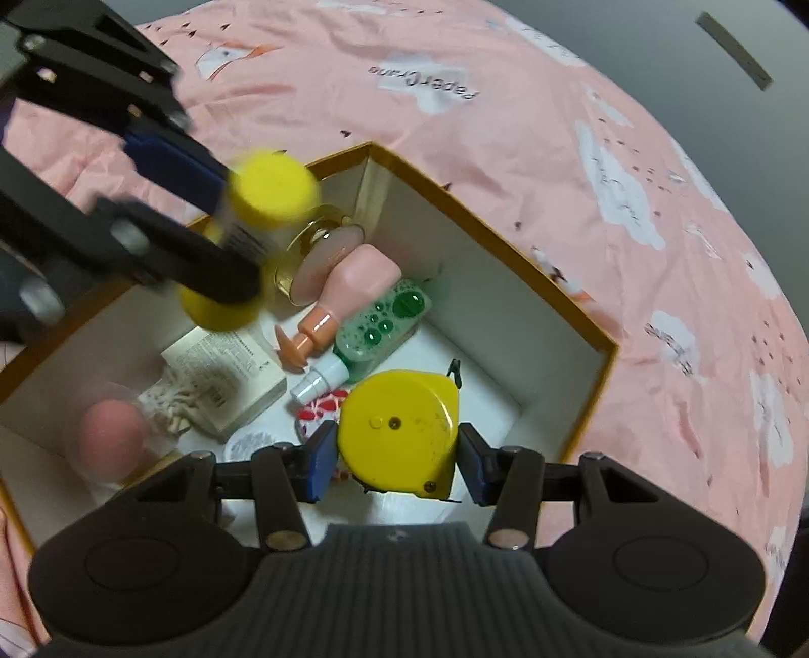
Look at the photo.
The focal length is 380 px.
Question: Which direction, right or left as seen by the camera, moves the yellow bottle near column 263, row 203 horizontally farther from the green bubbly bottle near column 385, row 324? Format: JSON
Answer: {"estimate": "left"}

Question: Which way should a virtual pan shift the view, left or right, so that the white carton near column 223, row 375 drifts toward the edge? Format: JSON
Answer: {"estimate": "right"}

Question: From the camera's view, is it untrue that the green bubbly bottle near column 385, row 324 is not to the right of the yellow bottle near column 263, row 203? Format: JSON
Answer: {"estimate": "yes"}

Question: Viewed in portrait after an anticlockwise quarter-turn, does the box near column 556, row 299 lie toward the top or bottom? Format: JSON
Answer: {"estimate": "top"}

